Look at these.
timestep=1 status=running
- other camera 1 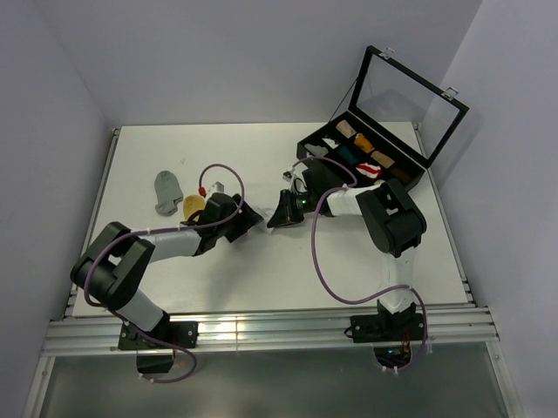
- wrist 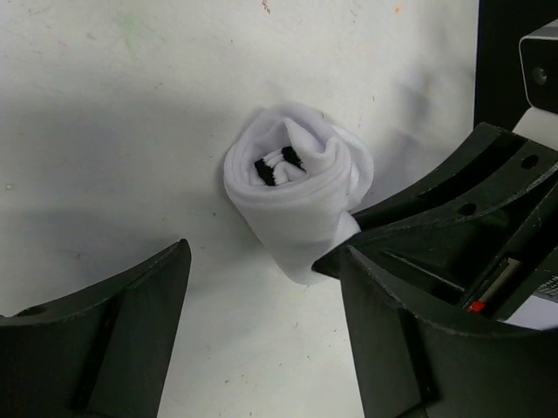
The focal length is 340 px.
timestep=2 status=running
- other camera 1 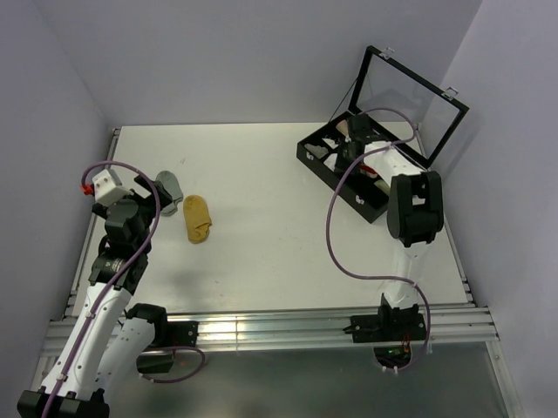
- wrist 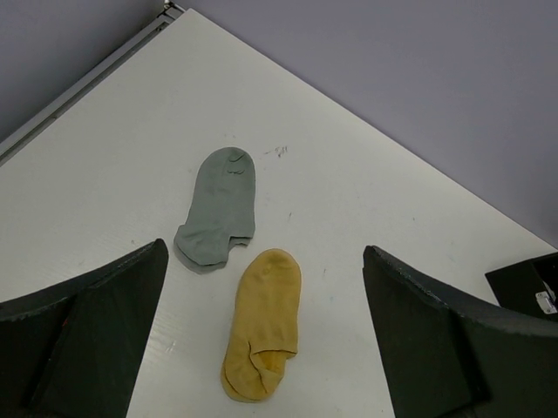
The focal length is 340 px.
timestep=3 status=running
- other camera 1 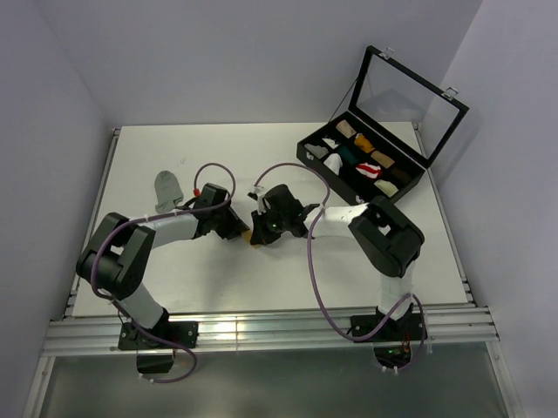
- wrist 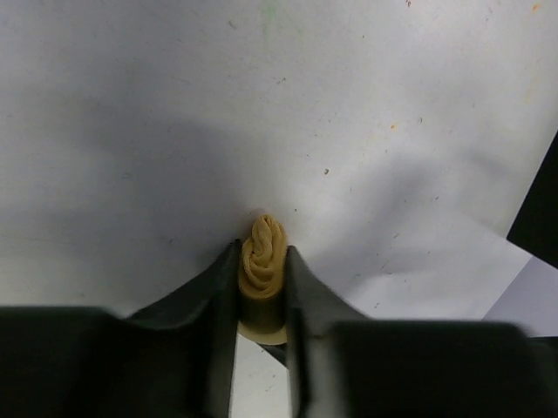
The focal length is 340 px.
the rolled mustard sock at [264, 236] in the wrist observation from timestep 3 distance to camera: 142 mm
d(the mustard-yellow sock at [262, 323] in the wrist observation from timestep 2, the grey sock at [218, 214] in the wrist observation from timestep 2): 134 mm
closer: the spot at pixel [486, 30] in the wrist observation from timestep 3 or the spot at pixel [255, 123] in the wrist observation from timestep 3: the spot at pixel [255, 123] in the wrist observation from timestep 3
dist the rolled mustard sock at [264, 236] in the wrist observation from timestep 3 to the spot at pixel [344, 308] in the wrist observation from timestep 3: 66 mm
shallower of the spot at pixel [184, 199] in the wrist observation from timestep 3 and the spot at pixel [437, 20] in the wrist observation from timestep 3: the spot at pixel [184, 199] in the wrist observation from timestep 3
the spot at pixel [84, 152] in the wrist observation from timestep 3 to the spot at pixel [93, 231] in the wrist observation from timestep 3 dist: 28 mm
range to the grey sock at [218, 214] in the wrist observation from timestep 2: 405 mm
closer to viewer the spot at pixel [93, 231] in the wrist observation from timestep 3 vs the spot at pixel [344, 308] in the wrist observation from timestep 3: the spot at pixel [344, 308] in the wrist observation from timestep 3
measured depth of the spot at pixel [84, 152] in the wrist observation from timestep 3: 96 mm
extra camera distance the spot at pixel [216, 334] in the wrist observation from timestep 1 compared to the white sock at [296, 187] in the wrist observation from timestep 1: 52 mm
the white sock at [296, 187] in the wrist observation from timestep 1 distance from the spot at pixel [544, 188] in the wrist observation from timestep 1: 112 mm
